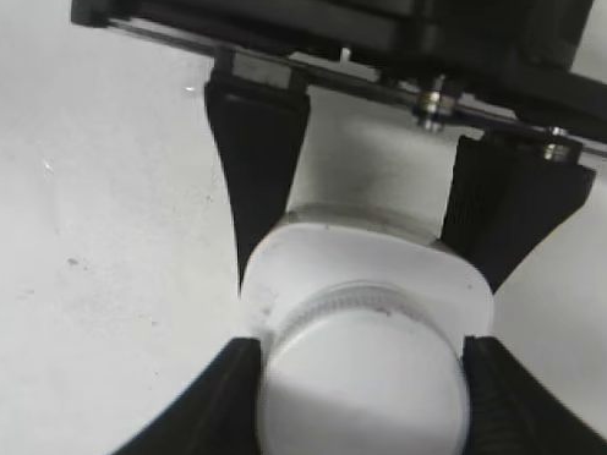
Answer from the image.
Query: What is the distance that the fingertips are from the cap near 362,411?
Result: 22 millimeters.
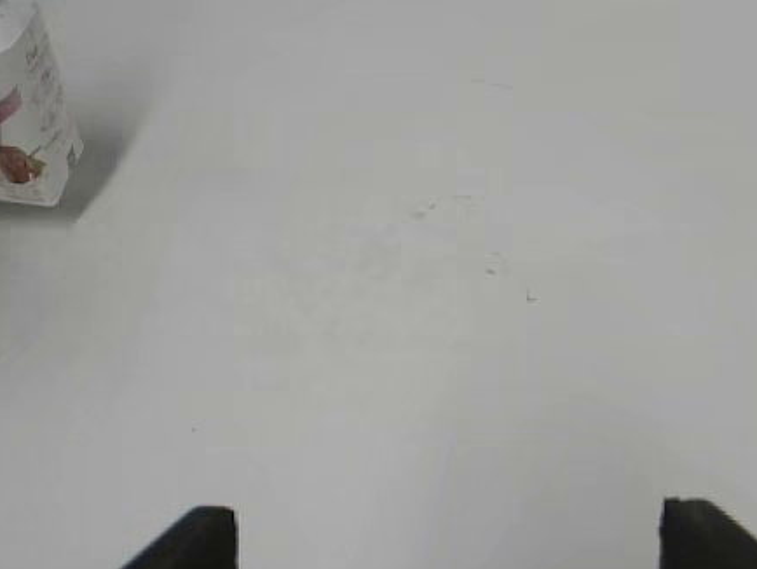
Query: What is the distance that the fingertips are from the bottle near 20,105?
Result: 402 millimeters.
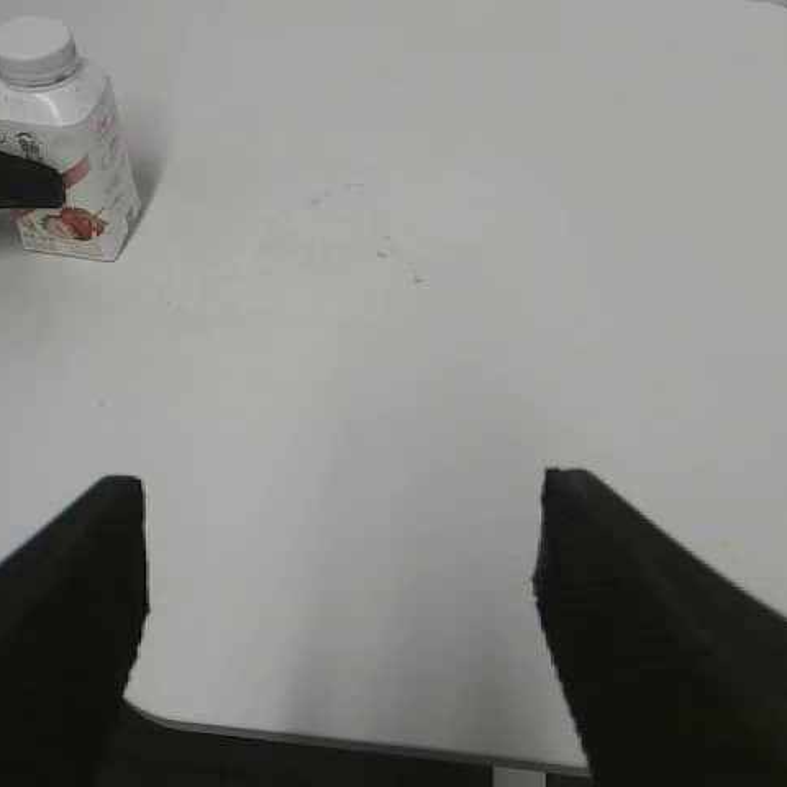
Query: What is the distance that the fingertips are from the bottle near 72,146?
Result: 344 millimeters.
